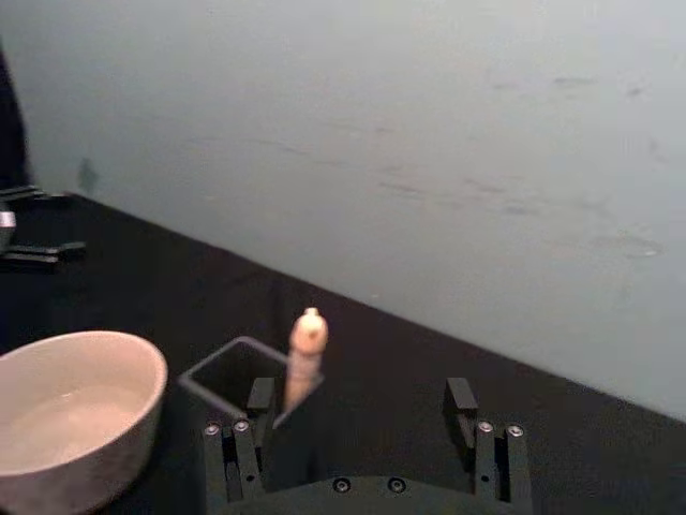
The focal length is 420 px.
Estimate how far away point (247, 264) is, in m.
0.61
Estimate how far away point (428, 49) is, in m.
0.41
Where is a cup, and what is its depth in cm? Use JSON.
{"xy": [75, 406], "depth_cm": 33.4}
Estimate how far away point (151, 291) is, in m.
0.54
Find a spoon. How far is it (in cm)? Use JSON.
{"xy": [308, 354], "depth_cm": 21.6}
